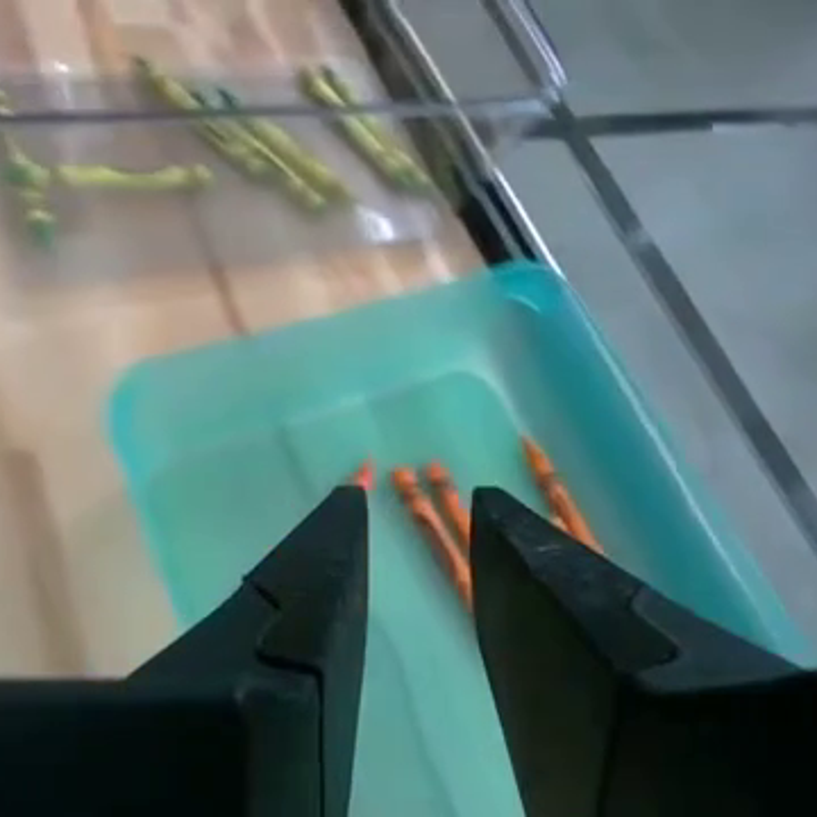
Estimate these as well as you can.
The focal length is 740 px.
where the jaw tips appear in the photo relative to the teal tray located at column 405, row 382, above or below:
below
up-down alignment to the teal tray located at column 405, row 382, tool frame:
down by 2 in
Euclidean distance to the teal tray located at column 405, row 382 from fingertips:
9 in
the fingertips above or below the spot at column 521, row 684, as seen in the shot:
above
